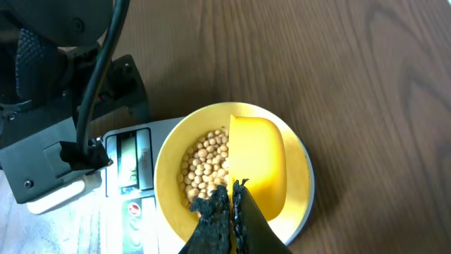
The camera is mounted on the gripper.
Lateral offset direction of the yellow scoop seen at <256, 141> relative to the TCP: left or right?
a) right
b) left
a
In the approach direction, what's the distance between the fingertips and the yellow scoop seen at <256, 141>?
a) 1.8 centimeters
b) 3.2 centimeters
b
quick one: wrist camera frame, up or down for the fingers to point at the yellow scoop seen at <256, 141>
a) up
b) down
a
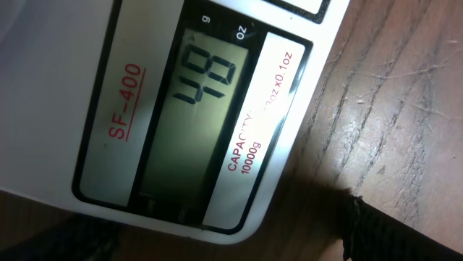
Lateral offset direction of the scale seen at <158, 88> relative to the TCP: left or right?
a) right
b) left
b
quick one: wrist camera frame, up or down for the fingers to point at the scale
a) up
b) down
a
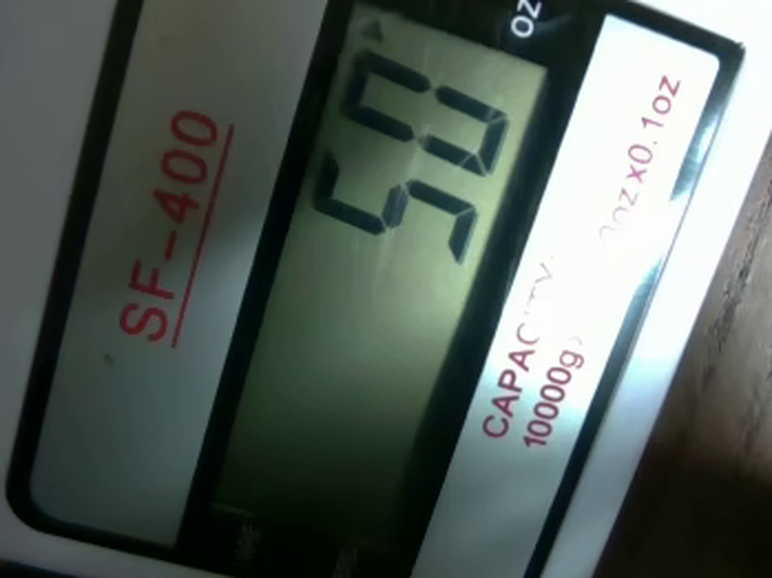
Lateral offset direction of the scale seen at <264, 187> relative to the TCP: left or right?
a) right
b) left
b
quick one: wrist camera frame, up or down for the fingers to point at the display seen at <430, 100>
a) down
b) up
b
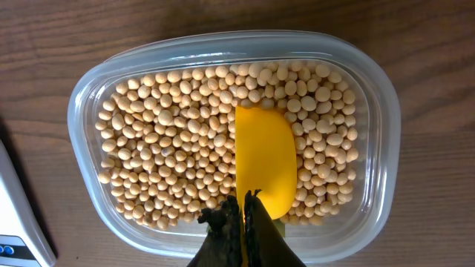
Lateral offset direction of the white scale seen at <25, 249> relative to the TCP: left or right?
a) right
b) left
b
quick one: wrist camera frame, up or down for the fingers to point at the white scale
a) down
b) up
a
